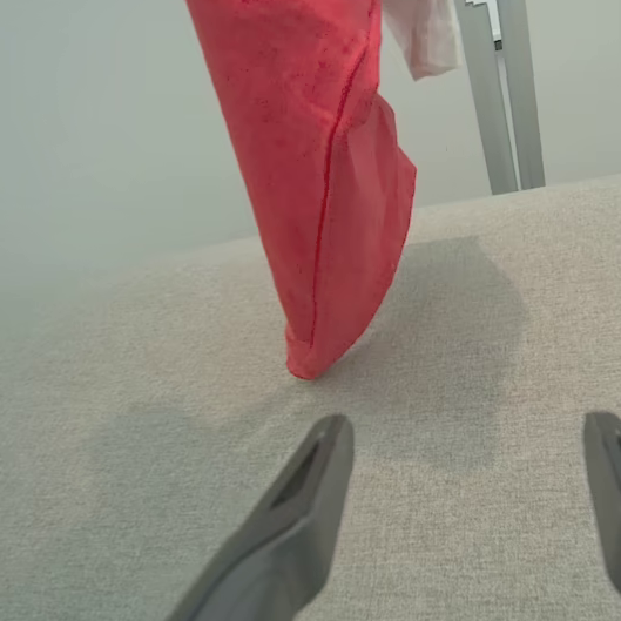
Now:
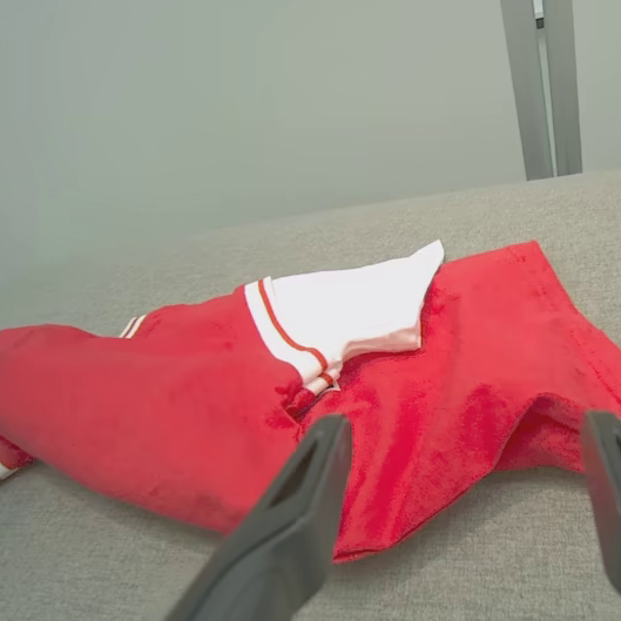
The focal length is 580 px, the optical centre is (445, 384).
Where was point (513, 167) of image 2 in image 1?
[477, 183]
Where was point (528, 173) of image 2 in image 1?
[493, 188]
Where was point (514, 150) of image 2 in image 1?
[478, 167]
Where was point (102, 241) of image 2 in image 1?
[74, 265]
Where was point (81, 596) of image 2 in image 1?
[58, 605]
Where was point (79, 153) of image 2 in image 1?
[49, 178]
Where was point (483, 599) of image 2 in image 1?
[443, 586]
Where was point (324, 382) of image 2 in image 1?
moved
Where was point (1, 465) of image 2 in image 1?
moved
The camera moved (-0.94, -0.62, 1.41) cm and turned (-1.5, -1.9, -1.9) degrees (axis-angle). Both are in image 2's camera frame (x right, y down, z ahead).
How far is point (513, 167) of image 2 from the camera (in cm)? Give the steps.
Match in image 1: (477, 183)
Lens distortion: small
Without the rotation = (477, 183) rotated by (1.5, 1.9, 1.9) degrees = (504, 167)
Disparity in x = 504 - 513 = -9 px, too small to triangulate
Estimated depth: about 76.6 cm
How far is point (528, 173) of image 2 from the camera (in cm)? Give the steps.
Match in image 1: (493, 188)
Lens distortion: small
Without the rotation = (493, 188) rotated by (1.5, 1.9, 1.9) degrees = (520, 172)
Disparity in x = 520 - 528 = -8 px, too small to triangulate
Estimated depth: about 76.9 cm
